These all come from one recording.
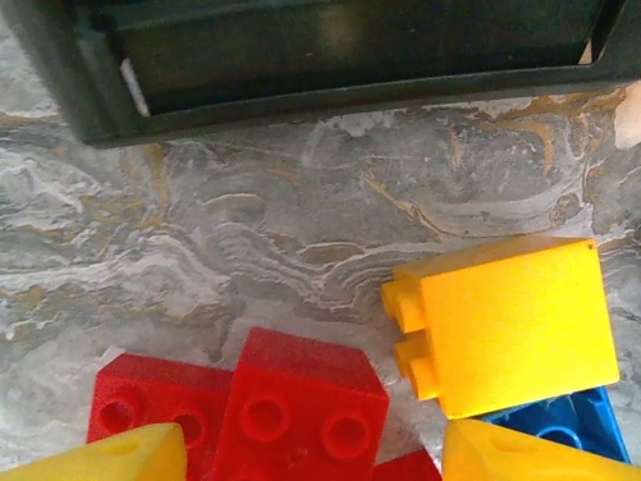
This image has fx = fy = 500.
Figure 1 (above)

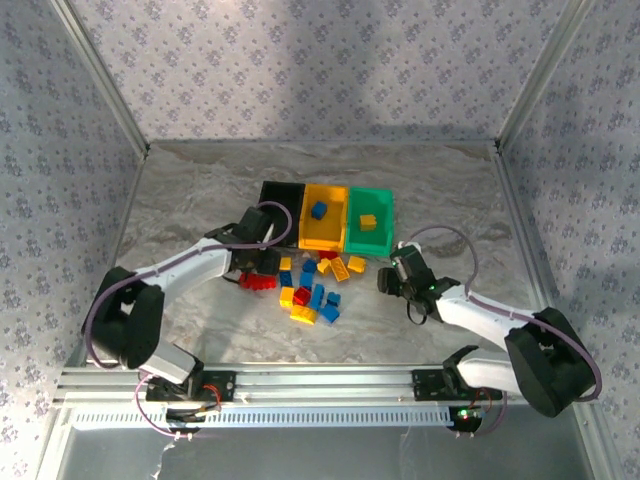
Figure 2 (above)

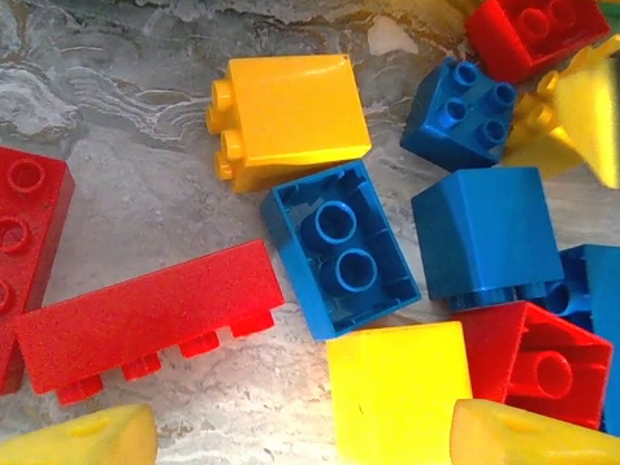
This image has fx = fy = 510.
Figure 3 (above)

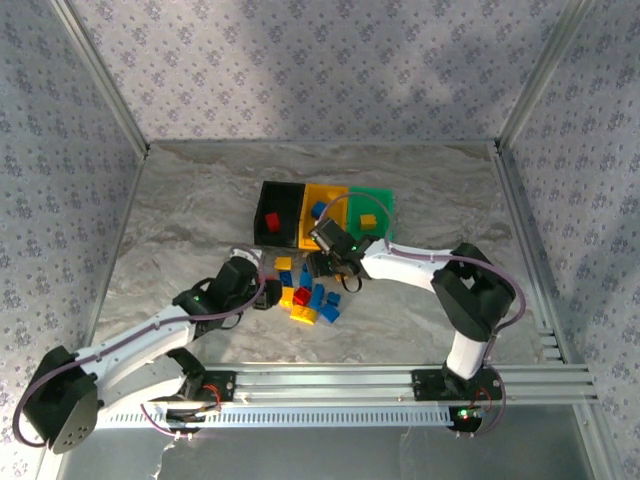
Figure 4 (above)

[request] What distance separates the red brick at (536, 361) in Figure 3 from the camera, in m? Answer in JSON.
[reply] {"estimate_m": 0.145}
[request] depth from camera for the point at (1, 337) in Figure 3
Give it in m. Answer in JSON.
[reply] {"estimate_m": 0.124}
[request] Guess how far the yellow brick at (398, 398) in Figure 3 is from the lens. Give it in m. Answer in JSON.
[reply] {"estimate_m": 0.138}
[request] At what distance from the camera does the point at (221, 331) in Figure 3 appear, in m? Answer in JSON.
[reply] {"estimate_m": 0.159}
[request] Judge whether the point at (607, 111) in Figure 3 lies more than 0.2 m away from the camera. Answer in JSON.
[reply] {"estimate": false}
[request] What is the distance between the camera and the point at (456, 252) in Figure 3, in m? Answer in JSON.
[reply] {"estimate_m": 0.165}
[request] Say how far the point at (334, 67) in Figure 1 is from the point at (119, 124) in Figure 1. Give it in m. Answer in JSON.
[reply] {"estimate_m": 0.044}
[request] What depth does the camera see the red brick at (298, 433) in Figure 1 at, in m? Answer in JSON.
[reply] {"estimate_m": 0.096}
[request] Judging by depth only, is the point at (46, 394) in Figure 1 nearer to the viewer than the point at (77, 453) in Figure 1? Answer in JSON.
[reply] {"estimate": false}
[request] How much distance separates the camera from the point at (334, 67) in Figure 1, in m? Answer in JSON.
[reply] {"estimate_m": 0.098}
